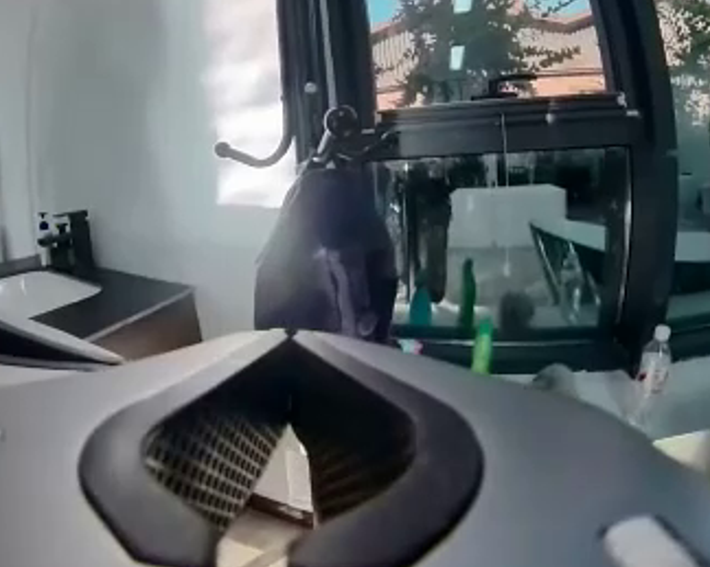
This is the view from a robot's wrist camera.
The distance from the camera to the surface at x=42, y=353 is 9.5 cm.
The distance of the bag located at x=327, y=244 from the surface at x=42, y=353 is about 16.7 cm.
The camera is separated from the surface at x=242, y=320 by 72.4 cm.
